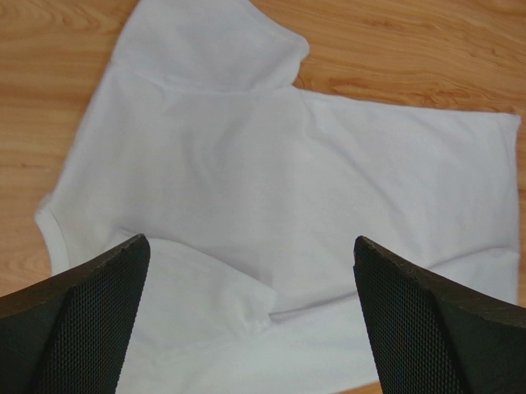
How far ahead, along the approach direction, is the white fabric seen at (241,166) from the gripper fingers? Give it in inches. Format: JSON

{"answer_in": 6.8}

To get my fingers lined up with the white fabric, which way and how far do I move sideways? Give it in inches. Format: JSON Positive means left.

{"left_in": 0.5}

